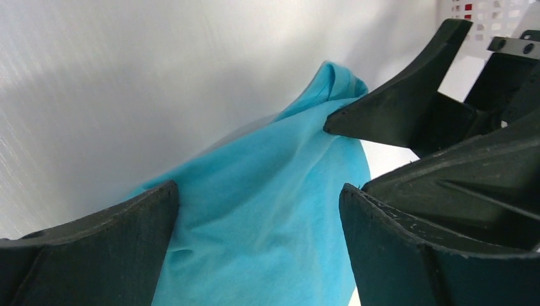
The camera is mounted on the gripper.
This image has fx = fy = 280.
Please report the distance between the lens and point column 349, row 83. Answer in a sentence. Point column 349, row 83 lies at roughly 22.1 cm from the camera.
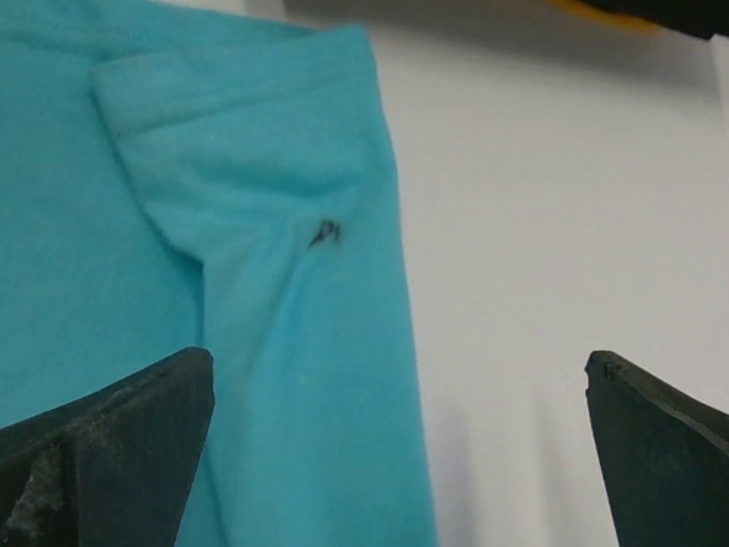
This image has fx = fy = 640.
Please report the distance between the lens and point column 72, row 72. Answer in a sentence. Point column 72, row 72 lies at roughly 18.5 cm from the camera.
